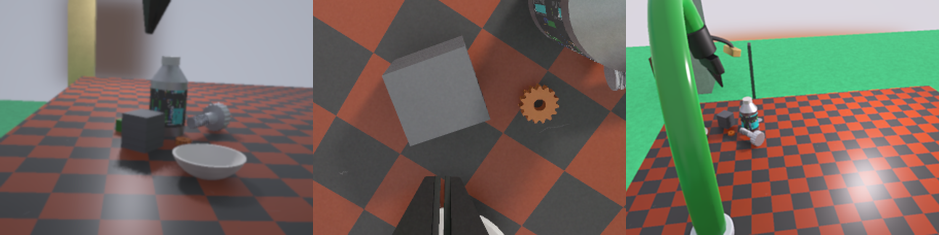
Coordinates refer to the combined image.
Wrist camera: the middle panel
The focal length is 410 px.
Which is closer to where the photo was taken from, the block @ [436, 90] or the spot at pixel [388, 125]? The block @ [436, 90].
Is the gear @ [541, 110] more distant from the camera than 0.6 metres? No.
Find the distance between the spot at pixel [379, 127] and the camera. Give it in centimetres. 26.7 centimetres.
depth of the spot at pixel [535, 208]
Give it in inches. 11.4 inches.
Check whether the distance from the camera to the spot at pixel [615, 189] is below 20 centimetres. No.
